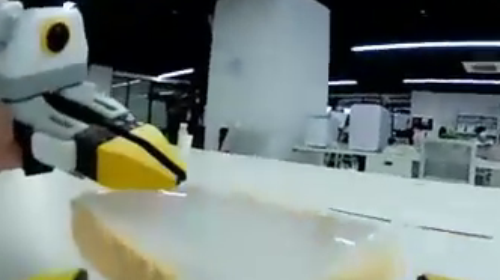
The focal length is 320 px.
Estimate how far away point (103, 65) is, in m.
5.162
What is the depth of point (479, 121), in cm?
464.5
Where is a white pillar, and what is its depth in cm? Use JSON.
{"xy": [270, 29], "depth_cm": 323.6}
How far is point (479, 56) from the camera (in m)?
4.583
